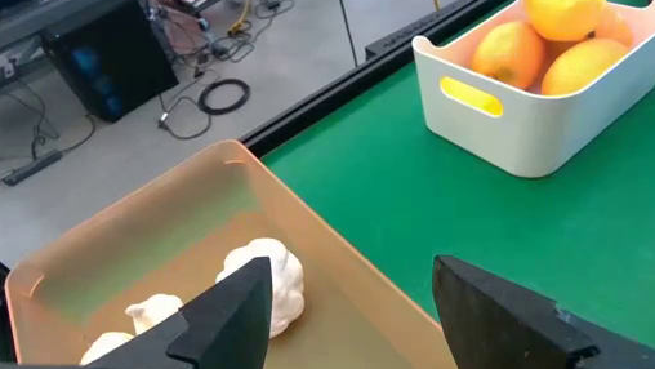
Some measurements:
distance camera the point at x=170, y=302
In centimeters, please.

27.9 cm

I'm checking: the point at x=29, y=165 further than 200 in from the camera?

no

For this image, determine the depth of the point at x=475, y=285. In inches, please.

3.3 in

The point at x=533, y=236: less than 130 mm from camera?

no

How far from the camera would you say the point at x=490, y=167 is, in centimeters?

34.8 cm

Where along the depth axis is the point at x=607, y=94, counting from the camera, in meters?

0.300 m

